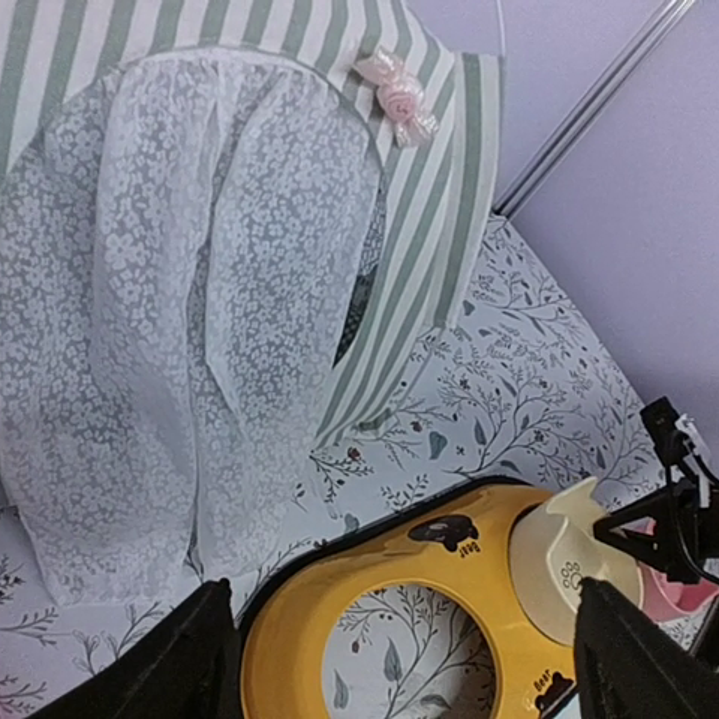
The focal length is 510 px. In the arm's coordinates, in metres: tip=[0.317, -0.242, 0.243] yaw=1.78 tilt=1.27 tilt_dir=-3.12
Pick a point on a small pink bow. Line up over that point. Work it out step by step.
Small pink bow: at (400, 93)
Going straight down, the gripper lands at: (192, 683)
Gap right in the picture: about -0.021 m, after correcting for the viewing angle (in raw pixels, the point is right of the landing spot)
Gap up in the picture: about 0.197 m
Picture right, in the arm's axes = (cos(yaw), sin(yaw)) = (cos(1.78), sin(1.78)) = (-0.208, 0.978)
Picture up, in the arm's axes = (-sin(yaw), cos(yaw)) = (-0.978, -0.208)
Move = gap right * picture right + gap up * picture up = -0.021 * (-0.208, 0.978) + 0.197 * (-0.978, -0.208) = (-0.188, -0.062) m
Target = tip + move = (0.317, -0.242) + (-0.188, -0.062) = (0.129, -0.304) m
Length of the move = sqrt((-0.188)^2 + (-0.062)^2) = 0.198 m
Lined up already (within 0.02 m)? 0.198 >= 0.02, so no
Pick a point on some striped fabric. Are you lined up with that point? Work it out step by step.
Striped fabric: at (8, 59)
Going straight down, the gripper lands at: (192, 683)
Gap right in the picture: about -0.159 m
Gap up in the picture: about 0.121 m
Picture right, in the arm's axes = (cos(yaw), sin(yaw)) = (cos(1.78), sin(1.78)) = (-0.208, 0.978)
Picture up, in the arm's axes = (-sin(yaw), cos(yaw)) = (-0.978, -0.208)
Move = gap right * picture right + gap up * picture up = -0.159 * (-0.208, 0.978) + 0.121 * (-0.978, -0.208) = (-0.085, -0.181) m
Target = tip + move = (0.317, -0.242) + (-0.085, -0.181) = (0.232, -0.423) m
Length of the move = sqrt((-0.085)^2 + (-0.181)^2) = 0.200 m
Lined up (within 0.02 m)? 0.200 >= 0.02, so no
